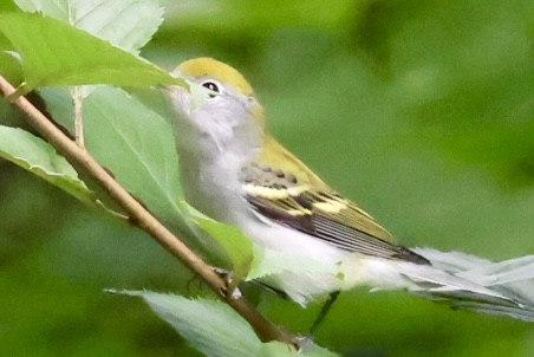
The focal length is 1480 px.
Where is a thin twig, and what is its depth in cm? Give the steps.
Location: (78, 115)
Opposite edges: (77, 85), (80, 147)
Span in pixels = √((80 − 77)² + (147 − 85)²) = 62 px
Actual span ≈ 1.8 cm
Distance = focal length × actual span / span in pixels = 1480 × 1.8 / 62 = 43.0 cm
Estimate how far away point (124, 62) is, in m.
0.357
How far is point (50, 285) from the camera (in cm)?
53.0
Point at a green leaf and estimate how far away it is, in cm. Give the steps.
Location: (128, 145)
Opposite edges: (57, 89), (182, 222)
Span in pixels = √((182 − 57)² + (222 − 89)²) = 183 px
Actual span ≈ 5.4 cm
Distance = focal length × actual span / span in pixels = 1480 × 5.4 / 183 = 43.7 cm
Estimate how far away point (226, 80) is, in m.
0.595
